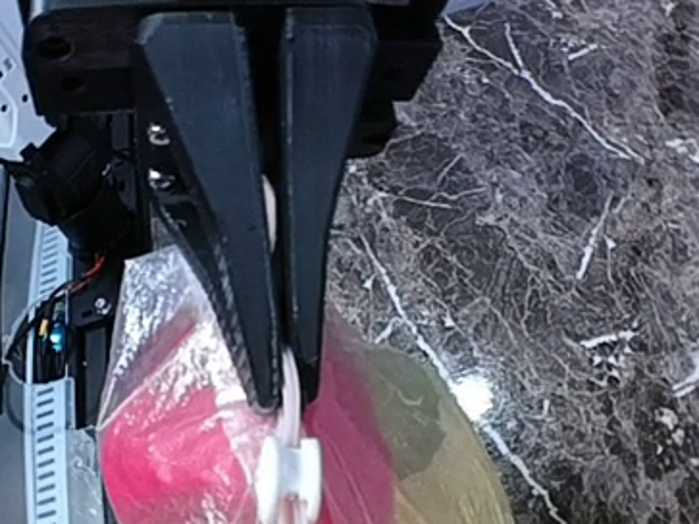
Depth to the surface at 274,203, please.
0.132 metres
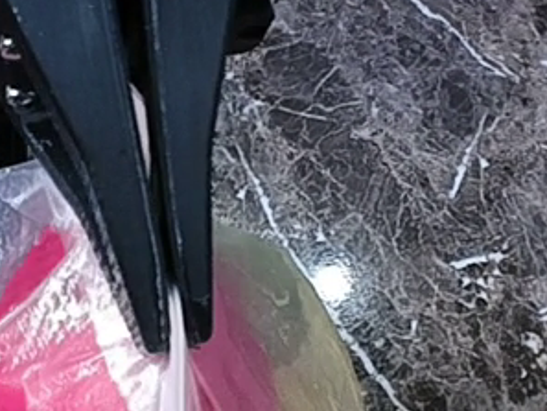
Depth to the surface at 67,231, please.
0.135 metres
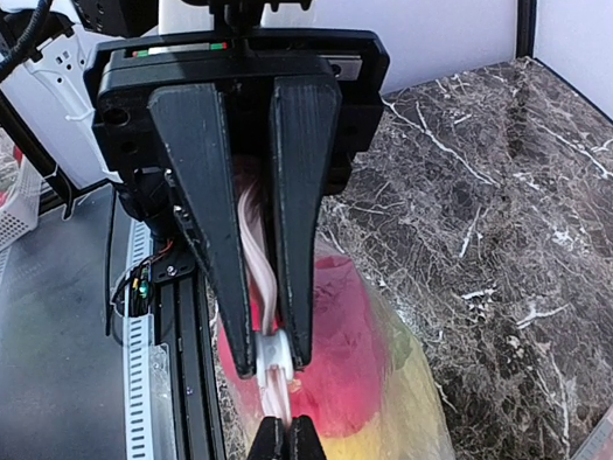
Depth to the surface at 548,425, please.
0.316 metres
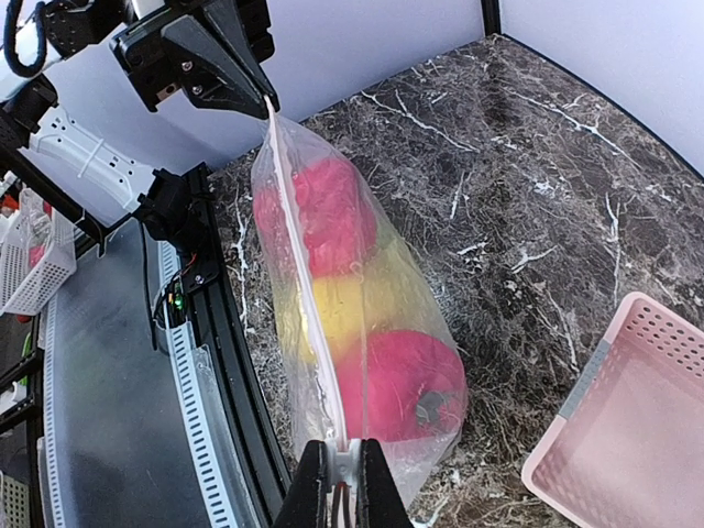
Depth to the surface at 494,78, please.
0.600 metres
